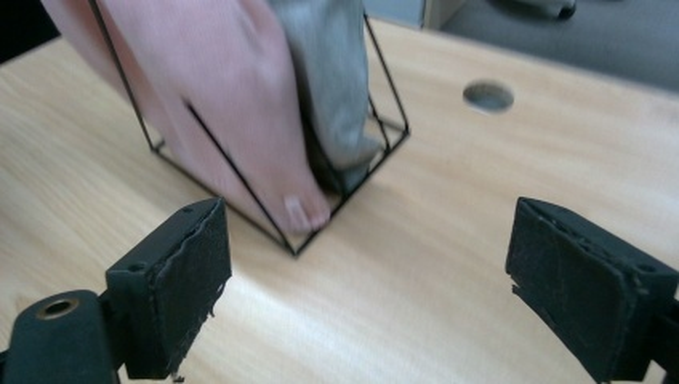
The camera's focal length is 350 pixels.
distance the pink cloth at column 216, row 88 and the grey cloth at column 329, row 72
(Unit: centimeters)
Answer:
6 centimeters.
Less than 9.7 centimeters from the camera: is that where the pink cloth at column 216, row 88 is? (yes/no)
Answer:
No.
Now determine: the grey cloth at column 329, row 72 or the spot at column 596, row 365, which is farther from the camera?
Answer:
The grey cloth at column 329, row 72.
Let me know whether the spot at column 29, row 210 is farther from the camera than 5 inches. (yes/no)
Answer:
Yes.
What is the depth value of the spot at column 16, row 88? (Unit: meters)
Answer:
0.41 meters.
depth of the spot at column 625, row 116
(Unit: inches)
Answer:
13 inches.
